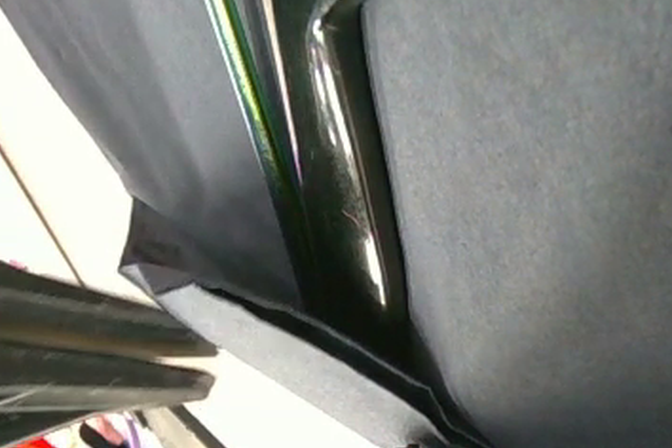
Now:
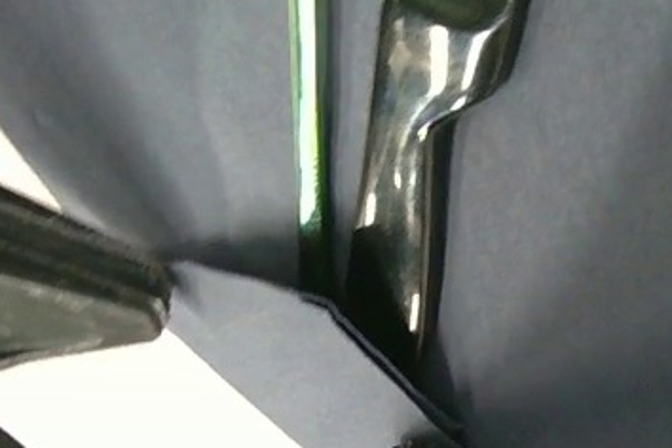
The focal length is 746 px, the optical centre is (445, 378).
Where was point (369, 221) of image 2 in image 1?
moved
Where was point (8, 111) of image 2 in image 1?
[45, 50]
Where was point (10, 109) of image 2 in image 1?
[46, 48]
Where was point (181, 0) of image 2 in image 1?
out of view
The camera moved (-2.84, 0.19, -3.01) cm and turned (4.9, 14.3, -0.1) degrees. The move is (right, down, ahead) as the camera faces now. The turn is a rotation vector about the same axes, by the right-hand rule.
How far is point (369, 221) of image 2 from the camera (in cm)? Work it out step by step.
Match in image 1: it moved, so can't triangulate
Depth by eye ≈ 12.3 cm
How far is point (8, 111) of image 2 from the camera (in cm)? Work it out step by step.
Match in image 1: (45, 50)
Lens distortion: small
With the camera's turn undone = (45, 50) rotated by (-4.9, -14.3, 0.1) degrees = (-215, 69)
Parallax in x = -215 - 8 = -223 px
Pixels from centre = -215 - 445 = -660 px
Depth = (focal length × move right - pixels from centre × move ahead) / parallax = (746 × (-2.84) - (-660) × (-3.01)) / (-223) = (-2118.64 - 1986.6) / (-223) = -4105.24 / (-223) = 18.4 cm
